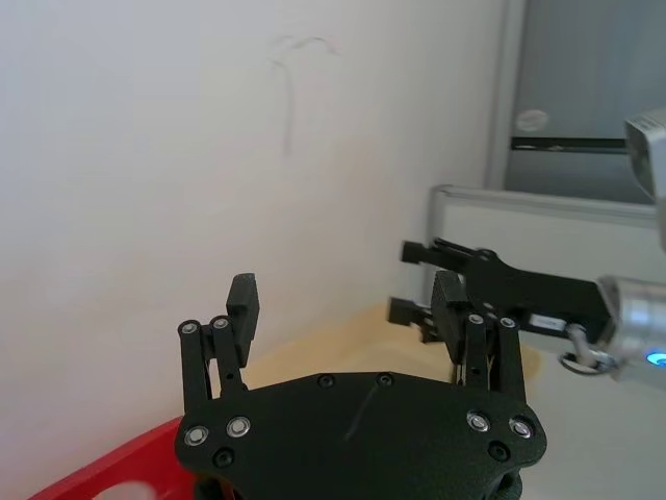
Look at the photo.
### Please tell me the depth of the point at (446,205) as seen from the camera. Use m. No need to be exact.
about 0.81 m

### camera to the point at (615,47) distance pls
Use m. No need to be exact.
about 0.87 m

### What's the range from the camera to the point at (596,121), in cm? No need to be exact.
about 92 cm

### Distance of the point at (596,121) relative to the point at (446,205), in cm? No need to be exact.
about 44 cm

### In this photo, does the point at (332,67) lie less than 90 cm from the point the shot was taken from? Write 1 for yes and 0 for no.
1

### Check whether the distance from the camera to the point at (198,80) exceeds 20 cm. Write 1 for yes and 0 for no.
1

